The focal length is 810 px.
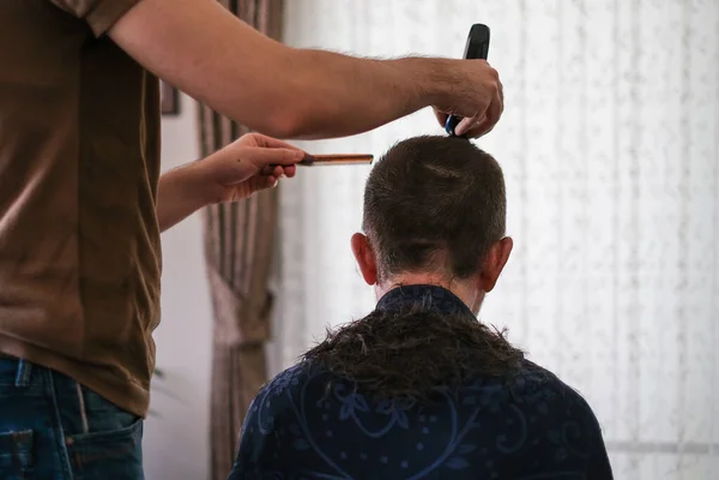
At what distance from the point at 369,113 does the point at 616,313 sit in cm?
216

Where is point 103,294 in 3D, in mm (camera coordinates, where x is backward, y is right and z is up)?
(-945, -299, -64)

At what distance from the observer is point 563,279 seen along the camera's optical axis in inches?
114

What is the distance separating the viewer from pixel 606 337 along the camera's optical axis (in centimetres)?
288

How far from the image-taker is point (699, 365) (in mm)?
2850

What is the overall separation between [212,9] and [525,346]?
2.28m

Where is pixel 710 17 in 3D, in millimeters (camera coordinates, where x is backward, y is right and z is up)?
(-2777, 1203, 763)

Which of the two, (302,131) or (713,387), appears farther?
(713,387)

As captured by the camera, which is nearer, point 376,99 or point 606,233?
point 376,99

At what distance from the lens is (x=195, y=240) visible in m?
3.23

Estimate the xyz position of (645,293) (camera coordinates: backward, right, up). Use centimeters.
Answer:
(-285, 101, -19)

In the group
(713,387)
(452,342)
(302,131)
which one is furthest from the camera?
(713,387)

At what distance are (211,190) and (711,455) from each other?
2.19 m

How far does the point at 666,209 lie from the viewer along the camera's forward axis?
9.27 feet

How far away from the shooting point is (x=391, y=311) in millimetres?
1137

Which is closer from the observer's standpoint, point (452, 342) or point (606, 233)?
point (452, 342)

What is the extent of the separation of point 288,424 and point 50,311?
0.34 meters

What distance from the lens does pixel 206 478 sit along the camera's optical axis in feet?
10.6

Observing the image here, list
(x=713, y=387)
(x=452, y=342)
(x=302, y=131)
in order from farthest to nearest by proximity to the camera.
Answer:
(x=713, y=387), (x=452, y=342), (x=302, y=131)

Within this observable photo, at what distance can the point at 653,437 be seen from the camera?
288 cm

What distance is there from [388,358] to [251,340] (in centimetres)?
206

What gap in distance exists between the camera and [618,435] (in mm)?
2889

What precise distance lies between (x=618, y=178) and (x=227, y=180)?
1.75 metres
